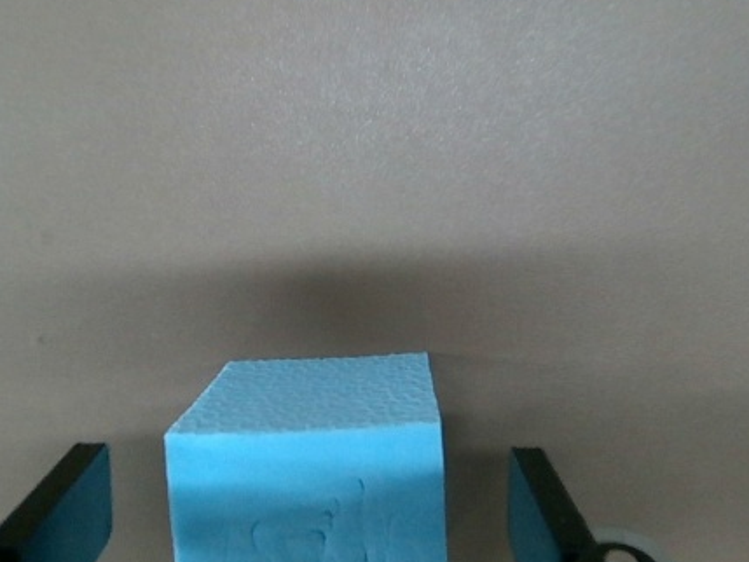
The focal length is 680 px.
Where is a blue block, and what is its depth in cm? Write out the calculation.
Location: (304, 463)
Opposite edges: (170, 495), (442, 484)
Size in the image = sqrt((442 - 170)^2 + (495 - 484)^2) = 272 px
Real size: about 5.5 cm
Depth = focal length * real size / size in the image = 680 * 5.5 / 272 = 13.8 cm
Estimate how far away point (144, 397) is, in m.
0.20
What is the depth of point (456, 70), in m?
0.19
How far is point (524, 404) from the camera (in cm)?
19.1
